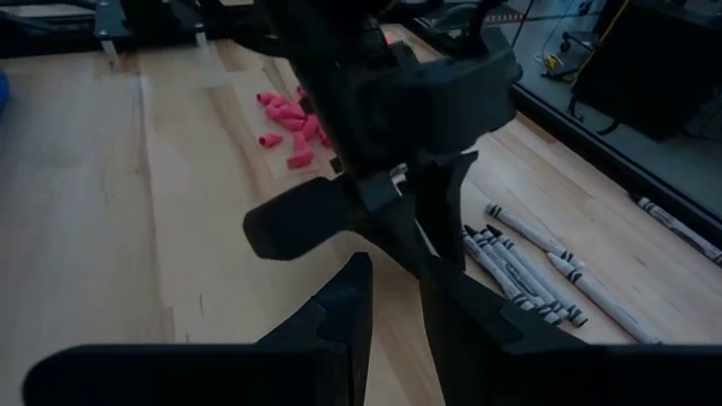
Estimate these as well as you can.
Prompt: How far laterally do the gripper fingers have to travel to be aligned with the grey crayon at pixel (543, 241)? Use m.
Response: 0.121 to the right

Prompt: How far must the end effector move forward until its tips are level with the grey crayon at pixel (543, 241)? Use m. Leave out the unit.
Response: 0.150

